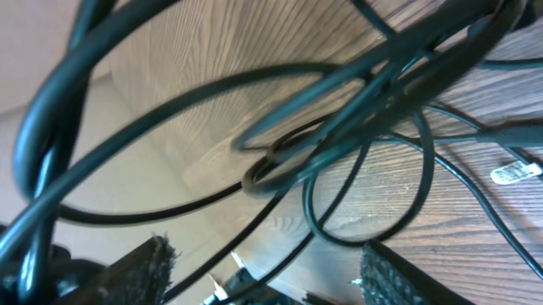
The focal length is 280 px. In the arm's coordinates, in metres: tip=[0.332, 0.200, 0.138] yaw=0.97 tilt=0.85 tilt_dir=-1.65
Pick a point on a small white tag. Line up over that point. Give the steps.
Small white tag: pixel (515, 172)
Where the gripper would land: (441, 84)
Error right in the picture ≈ 0.059 m
Error up in the picture ≈ -0.033 m
Picture right, in the arm's axes = (cos(yaw), sin(yaw)) = (cos(0.97), sin(0.97)) = (0.565, 0.825)
Picture up, in the arm's axes = (-sin(yaw), cos(yaw)) = (-0.825, 0.565)
Move = error right × picture right + error up × picture up = 0.059 × (0.565, 0.825) + (-0.033) × (-0.825, 0.565) = (0.061, 0.030) m
New position = tip + move = (0.332, 0.200) + (0.061, 0.030) = (0.393, 0.230) m
Distance to move = √(0.061² + 0.030²) = 0.068 m
Lined up already (within 0.02 m)? 0.068 ≥ 0.02, so no
